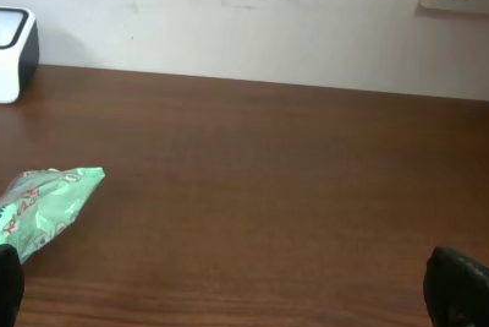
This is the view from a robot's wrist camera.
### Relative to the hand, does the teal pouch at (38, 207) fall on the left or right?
left

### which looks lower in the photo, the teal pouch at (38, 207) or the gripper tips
the gripper tips

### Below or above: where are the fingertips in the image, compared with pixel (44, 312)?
above

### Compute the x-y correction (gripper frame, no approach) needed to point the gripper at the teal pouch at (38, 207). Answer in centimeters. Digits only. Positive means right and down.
-13.2, 10.5

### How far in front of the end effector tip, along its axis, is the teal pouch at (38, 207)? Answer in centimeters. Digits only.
16.4

